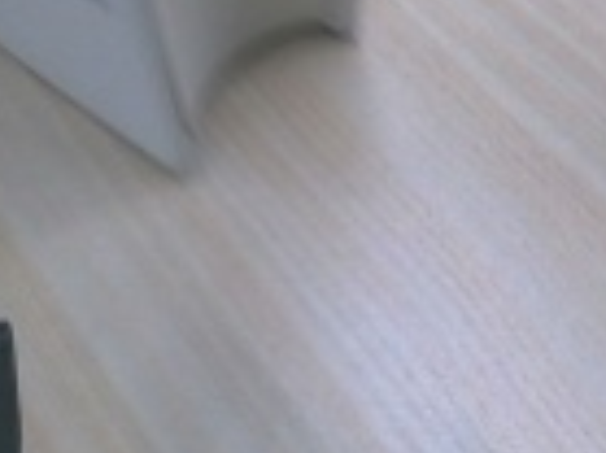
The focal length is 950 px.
What's the distance between the spot at (520, 433) and the spot at (429, 302)? Answer in millimeters. Leave out the unit.
24
Camera-to-spot at (198, 23) range? Answer in millimeters. Leave out the unit.
152
From the spot at (385, 154), how far is the spot at (76, 381)? Answer in millimeters. Leave out the unit.
63
